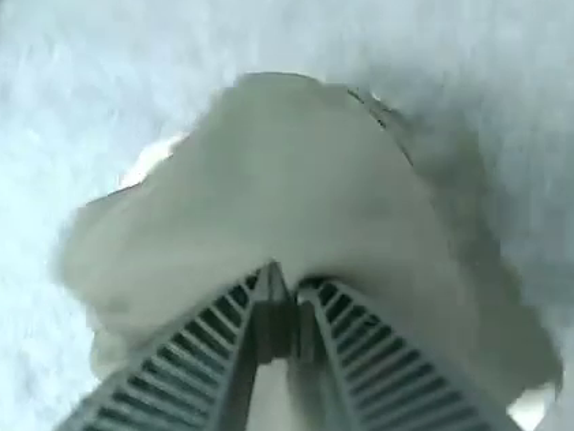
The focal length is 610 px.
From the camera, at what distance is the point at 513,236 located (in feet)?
0.907

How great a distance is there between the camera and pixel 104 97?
37.4 cm

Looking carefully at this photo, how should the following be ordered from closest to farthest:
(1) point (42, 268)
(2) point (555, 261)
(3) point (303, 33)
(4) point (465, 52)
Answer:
(2) point (555, 261)
(4) point (465, 52)
(3) point (303, 33)
(1) point (42, 268)

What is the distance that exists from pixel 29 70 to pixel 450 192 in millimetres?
279

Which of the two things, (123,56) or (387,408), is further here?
(123,56)

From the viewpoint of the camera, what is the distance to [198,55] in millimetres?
355

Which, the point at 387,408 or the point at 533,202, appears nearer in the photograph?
the point at 387,408

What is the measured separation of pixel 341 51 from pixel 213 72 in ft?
0.250

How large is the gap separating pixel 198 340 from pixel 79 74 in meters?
0.319

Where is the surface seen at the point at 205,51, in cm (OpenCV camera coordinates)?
(-4.7, -9.5, 35.4)

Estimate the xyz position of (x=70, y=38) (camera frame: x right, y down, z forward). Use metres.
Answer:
(-0.137, -0.112, 0.392)

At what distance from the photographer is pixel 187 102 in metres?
0.352

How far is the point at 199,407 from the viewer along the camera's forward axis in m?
0.092

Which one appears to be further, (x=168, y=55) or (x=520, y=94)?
(x=168, y=55)

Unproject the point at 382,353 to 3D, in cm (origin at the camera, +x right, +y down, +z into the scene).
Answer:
(1.6, 2.3, 10.3)

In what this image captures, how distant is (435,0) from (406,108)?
0.059m

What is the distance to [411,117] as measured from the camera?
30.3cm

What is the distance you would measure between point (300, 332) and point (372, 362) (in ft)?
0.082

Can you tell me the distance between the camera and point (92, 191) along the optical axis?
36.5 cm

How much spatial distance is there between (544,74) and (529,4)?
37mm

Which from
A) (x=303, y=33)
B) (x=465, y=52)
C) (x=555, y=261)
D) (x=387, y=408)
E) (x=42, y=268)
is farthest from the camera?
(x=42, y=268)

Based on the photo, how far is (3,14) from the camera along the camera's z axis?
417 mm

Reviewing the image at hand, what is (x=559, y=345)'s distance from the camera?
26.2cm
